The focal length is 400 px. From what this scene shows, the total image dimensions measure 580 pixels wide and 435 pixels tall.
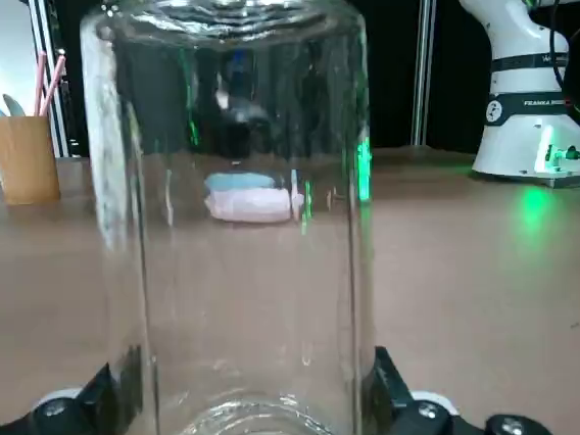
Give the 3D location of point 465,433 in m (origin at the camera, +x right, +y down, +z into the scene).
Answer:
(0.043, 0.053, 0.096)

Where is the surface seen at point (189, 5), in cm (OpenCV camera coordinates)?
(-2.2, -4.6, 8.5)

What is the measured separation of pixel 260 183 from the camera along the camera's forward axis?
0.328 ft

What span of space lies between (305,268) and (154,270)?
0.130ft

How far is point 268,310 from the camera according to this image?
0.107 meters

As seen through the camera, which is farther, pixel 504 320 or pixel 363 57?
pixel 504 320

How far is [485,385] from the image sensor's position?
0.193 m

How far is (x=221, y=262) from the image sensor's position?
10.3 centimetres

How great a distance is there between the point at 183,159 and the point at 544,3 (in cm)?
77.8

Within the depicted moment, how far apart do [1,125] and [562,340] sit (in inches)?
26.65

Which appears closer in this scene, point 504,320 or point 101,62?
point 101,62

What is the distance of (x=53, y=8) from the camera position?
104.3cm

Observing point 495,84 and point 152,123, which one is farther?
point 495,84

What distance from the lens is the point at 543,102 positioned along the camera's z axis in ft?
2.163

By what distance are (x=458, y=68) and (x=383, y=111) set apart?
0.254 metres

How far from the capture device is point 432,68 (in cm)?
128.2

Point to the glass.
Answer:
(235, 229)

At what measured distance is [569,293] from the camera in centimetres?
28.7
